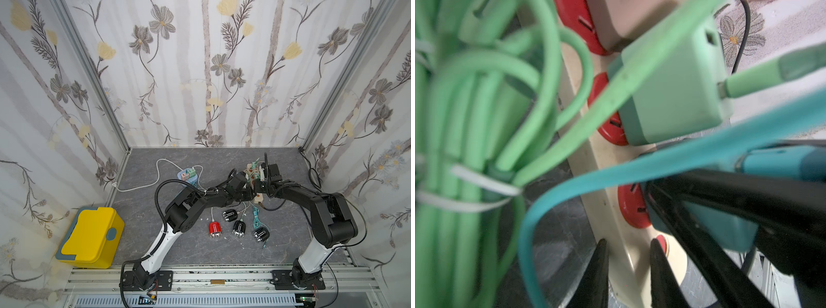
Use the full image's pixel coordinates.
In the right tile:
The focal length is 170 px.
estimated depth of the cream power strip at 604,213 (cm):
8.4
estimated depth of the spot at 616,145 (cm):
8.4
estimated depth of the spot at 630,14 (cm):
6.8
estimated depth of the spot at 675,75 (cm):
6.1
